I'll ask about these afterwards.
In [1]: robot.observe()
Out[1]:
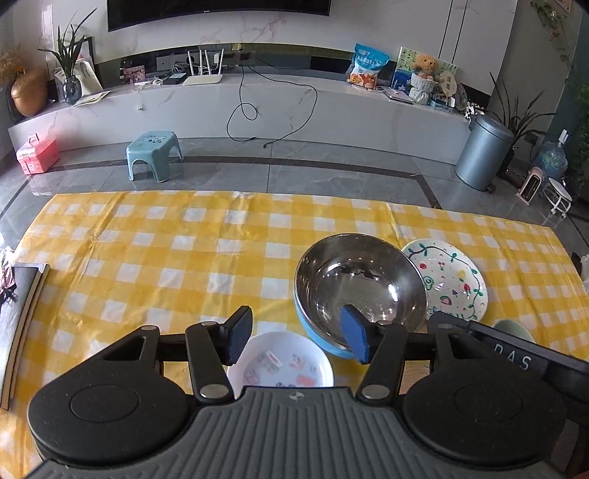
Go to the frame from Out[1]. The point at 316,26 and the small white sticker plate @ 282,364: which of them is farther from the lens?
point at 316,26

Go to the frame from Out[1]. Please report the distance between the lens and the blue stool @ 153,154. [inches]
37.3

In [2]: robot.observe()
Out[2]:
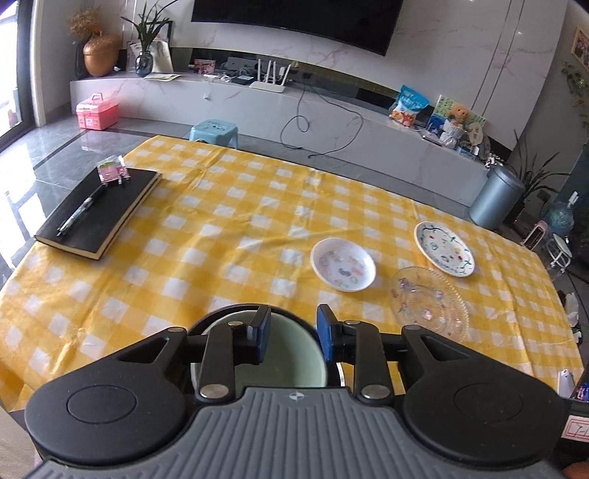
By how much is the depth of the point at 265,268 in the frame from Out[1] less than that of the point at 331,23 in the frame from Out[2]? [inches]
31.9

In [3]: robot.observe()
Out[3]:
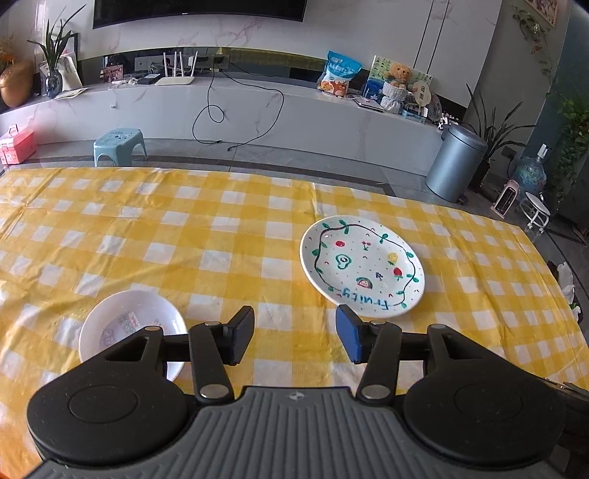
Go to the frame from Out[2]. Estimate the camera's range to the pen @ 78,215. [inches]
12.1

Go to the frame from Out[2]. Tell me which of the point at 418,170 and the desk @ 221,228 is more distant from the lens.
point at 418,170

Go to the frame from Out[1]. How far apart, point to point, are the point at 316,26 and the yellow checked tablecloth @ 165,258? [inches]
55.0

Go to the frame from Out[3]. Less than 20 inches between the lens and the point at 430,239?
Yes.

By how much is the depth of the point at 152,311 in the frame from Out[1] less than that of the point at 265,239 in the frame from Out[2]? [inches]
5.2

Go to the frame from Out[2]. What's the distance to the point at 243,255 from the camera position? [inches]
14.5

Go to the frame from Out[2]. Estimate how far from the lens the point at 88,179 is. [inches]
14.5

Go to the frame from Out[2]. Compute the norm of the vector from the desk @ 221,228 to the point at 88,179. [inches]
10.6

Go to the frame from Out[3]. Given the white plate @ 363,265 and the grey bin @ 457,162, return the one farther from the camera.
grey bin

